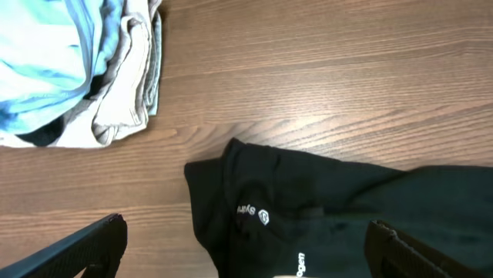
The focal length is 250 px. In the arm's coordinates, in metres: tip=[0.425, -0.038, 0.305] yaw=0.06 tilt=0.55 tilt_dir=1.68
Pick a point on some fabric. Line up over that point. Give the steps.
Fabric: pixel (286, 204)
Where the gripper would land: (252, 179)
Gap right in the image ≈ 0.053 m
Gap up in the image ≈ -0.037 m
Image right, in the arm's axes = (cos(yaw), sin(yaw)) = (cos(0.06), sin(0.06)) = (0.998, 0.060)
Image up, in the arm's axes = (-sin(yaw), cos(yaw)) = (-0.060, 0.998)
Move = gap right * image right + gap up * image up = 0.053 * (0.998, 0.060) + (-0.037) * (-0.060, 0.998) = (0.055, -0.034) m
New position = tip + move = (0.425, -0.038) + (0.055, -0.034) = (0.480, -0.072) m
Distance to move = sqrt(0.055^2 + (-0.034)^2) = 0.065 m
Already lined up (within 0.02 m)? 0.065 >= 0.02, so no
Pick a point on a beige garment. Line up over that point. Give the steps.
Beige garment: pixel (106, 116)
Where the gripper would land: (252, 179)
Gap right in the image ≈ -0.189 m
Gap up in the image ≈ 0.082 m
Image right, in the arm's axes = (cos(yaw), sin(yaw)) = (cos(0.06), sin(0.06)) = (0.998, 0.060)
Image up, in the arm's axes = (-sin(yaw), cos(yaw)) = (-0.060, 0.998)
Move = gap right * image right + gap up * image up = -0.189 * (0.998, 0.060) + 0.082 * (-0.060, 0.998) = (-0.194, 0.070) m
New position = tip + move = (0.425, -0.038) + (-0.194, 0.070) = (0.231, 0.032) m
Distance to move = sqrt((-0.194)^2 + 0.070^2) = 0.206 m
Already lined up (within 0.02 m)? 0.206 >= 0.02, so no
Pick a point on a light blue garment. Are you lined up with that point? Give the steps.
Light blue garment: pixel (58, 33)
Where the gripper would land: (252, 179)
Gap right in the image ≈ -0.211 m
Gap up in the image ≈ 0.163 m
Image right, in the arm's axes = (cos(yaw), sin(yaw)) = (cos(0.06), sin(0.06)) = (0.998, 0.060)
Image up, in the arm's axes = (-sin(yaw), cos(yaw)) = (-0.060, 0.998)
Move = gap right * image right + gap up * image up = -0.211 * (0.998, 0.060) + 0.163 * (-0.060, 0.998) = (-0.220, 0.150) m
New position = tip + move = (0.425, -0.038) + (-0.220, 0.150) = (0.205, 0.112) m
Distance to move = sqrt((-0.220)^2 + 0.150^2) = 0.266 m
Lined up (within 0.02 m)? 0.266 >= 0.02, so no
